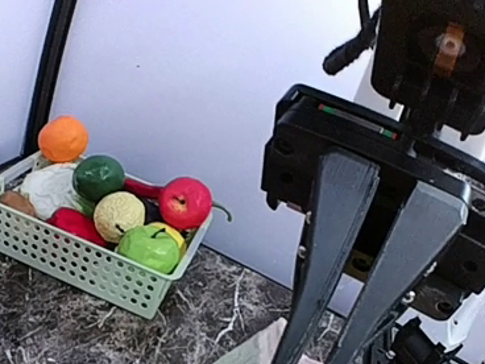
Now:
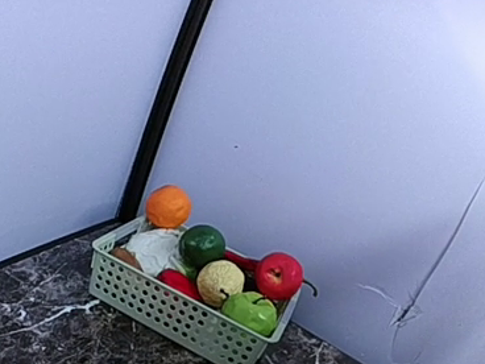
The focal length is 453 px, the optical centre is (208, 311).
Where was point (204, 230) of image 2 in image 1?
[98, 160]
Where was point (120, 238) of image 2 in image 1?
[11, 180]
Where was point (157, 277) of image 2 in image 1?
[48, 219]
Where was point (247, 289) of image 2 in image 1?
[149, 220]
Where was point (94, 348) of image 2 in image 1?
out of view
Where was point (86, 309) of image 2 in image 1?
out of view
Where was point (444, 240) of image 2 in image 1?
hidden
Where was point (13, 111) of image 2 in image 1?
out of view
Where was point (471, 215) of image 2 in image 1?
hidden
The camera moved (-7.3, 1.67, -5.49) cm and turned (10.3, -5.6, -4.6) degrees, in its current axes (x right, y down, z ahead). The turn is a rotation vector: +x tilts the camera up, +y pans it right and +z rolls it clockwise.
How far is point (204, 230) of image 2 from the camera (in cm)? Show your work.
Match in image 1: (98, 160)
Lens distortion: too large to triangulate
Depth by eye: about 67.8 cm
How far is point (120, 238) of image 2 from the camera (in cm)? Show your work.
Match in image 1: (11, 180)
Lens distortion: too large to triangulate
Depth by eye: about 69.6 cm
